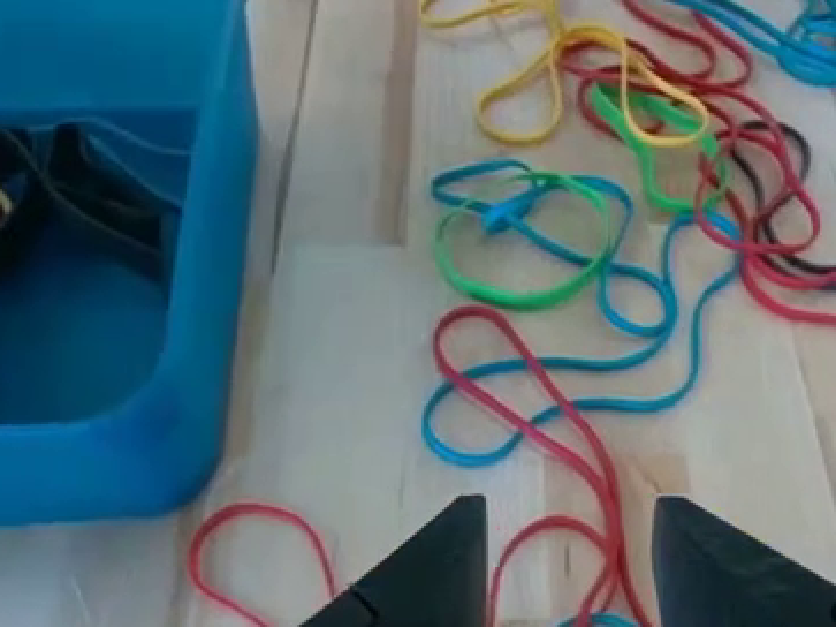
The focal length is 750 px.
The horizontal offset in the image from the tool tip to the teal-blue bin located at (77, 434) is 95 mm left.
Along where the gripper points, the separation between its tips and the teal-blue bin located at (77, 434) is 38 mm.
